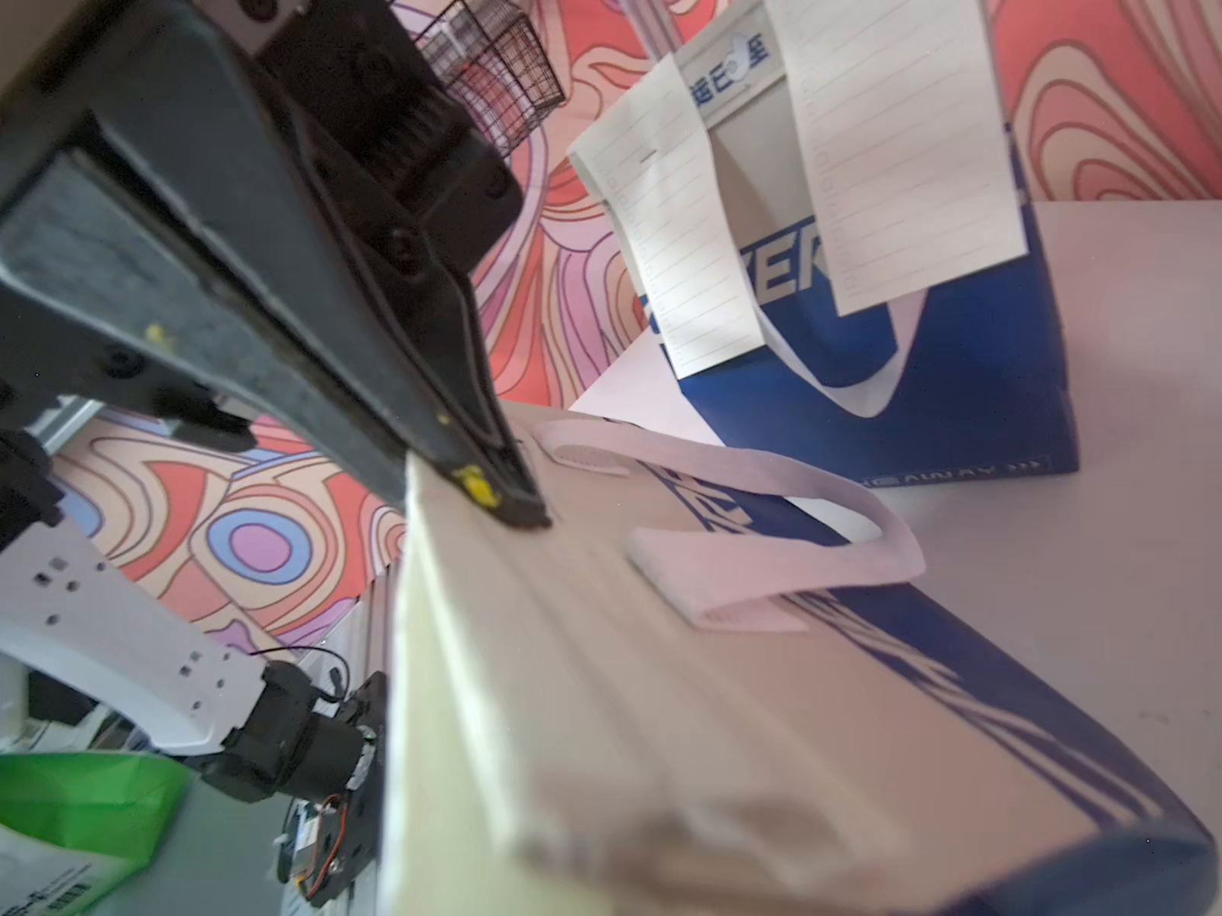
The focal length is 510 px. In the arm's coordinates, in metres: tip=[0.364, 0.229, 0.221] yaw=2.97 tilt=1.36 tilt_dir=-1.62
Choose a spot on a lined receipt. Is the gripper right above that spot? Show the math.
Lined receipt: at (891, 71)
Where the gripper would land: below the image
Error right in the image: about 0.115 m
Error up in the image: about 0.213 m
Image right, in the arm's axes = (cos(yaw), sin(yaw)) = (cos(2.97), sin(2.97)) = (-0.985, 0.171)
Image up, in the arm's axes = (-sin(yaw), cos(yaw)) = (-0.171, -0.985)
Move = error right * image right + error up * image up = 0.115 * (-0.985, 0.171) + 0.213 * (-0.171, -0.985) = (-0.150, -0.190) m
Goal = tip + move = (0.364, 0.229) + (-0.150, -0.190) = (0.214, 0.039) m
Distance to move = sqrt((-0.150)^2 + (-0.190)^2) = 0.242 m
Lined up (within 0.02 m)? 0.242 >= 0.02, so no
